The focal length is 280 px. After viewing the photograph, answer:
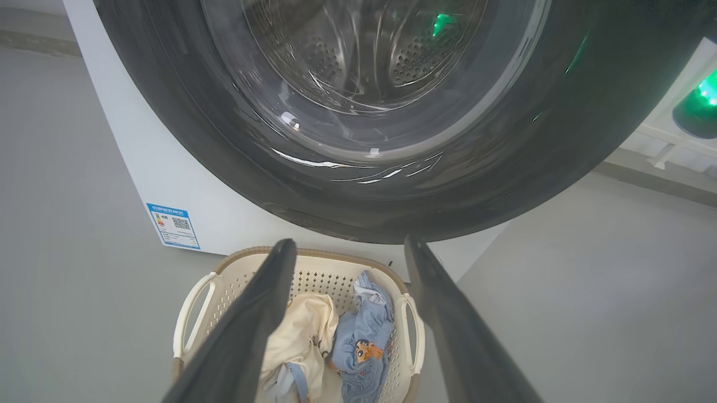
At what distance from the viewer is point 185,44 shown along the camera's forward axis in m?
0.236

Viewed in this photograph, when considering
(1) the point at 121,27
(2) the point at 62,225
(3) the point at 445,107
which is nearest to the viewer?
(1) the point at 121,27

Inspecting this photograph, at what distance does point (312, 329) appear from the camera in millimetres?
322

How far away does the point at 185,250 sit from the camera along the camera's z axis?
45.5 cm

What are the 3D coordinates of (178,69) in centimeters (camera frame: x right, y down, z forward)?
(-15.8, -11.0, 24.0)

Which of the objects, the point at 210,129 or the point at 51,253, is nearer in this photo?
the point at 210,129

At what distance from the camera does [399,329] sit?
31.5cm

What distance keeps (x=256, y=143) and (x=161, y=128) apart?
0.379 ft

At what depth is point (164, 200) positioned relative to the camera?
0.377m

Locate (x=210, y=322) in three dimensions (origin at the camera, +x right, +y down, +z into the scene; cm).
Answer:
(-17.5, 15.5, 32.6)

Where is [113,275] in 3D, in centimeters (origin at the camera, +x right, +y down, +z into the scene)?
(-37.0, 12.6, 40.7)

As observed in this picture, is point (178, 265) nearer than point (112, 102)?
No

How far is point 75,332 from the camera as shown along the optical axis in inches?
13.76

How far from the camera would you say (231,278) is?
35.2 cm

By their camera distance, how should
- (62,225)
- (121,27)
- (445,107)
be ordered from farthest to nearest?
(62,225) > (445,107) > (121,27)

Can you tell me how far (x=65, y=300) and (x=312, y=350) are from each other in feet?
1.199

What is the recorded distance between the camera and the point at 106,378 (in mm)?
330

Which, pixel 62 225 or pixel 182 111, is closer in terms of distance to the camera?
pixel 182 111

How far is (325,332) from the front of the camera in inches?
12.88

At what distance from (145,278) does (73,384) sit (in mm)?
148

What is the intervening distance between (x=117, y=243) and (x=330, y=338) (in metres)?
0.385

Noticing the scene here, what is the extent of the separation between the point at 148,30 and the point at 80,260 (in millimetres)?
392

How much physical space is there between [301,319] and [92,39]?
350 millimetres
